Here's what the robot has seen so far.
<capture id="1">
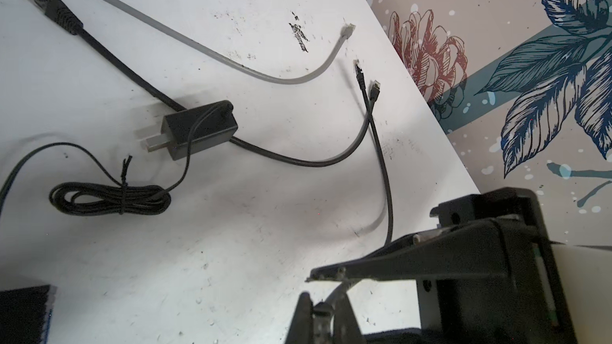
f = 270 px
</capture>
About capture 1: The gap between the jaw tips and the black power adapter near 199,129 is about 6.3 in.
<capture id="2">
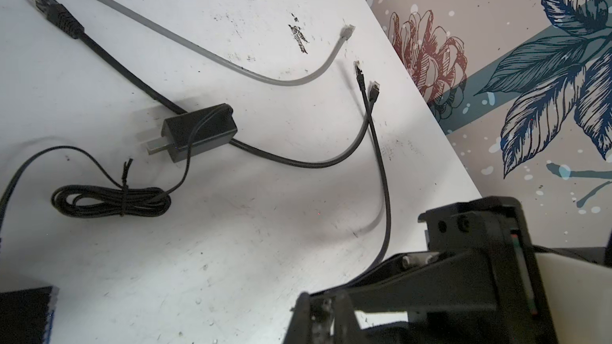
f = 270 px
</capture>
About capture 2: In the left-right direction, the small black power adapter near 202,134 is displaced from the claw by 3.6 in to the left.
